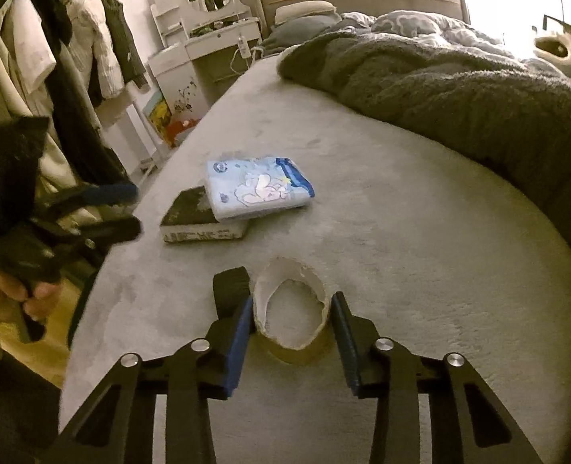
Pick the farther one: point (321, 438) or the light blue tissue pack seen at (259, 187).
It would be the light blue tissue pack seen at (259, 187).
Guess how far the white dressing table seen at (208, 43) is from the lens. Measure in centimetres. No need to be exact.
It's 117 cm away.
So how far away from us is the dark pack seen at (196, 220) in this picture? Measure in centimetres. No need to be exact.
Its depth is about 18 cm.
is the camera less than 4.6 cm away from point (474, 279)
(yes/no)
no
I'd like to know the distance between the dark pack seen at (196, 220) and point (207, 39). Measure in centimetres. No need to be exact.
About 160 cm.
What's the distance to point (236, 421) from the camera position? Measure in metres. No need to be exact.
I'd say 0.10 m.
